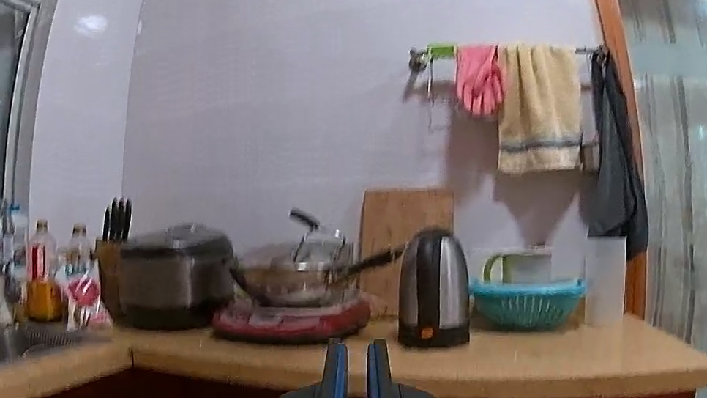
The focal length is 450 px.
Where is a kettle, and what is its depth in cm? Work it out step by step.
Location: (432, 286)
Opposite edges: (399, 288), (468, 288)
Size in the image = 468 - 399 = 69 px
Real size: about 13.6 cm
Depth = focal length * real size / size in the image = 450 * 13.6 / 69 = 88.7 cm
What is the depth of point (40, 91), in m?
1.147
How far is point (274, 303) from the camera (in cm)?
98.4
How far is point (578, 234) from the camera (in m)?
1.162
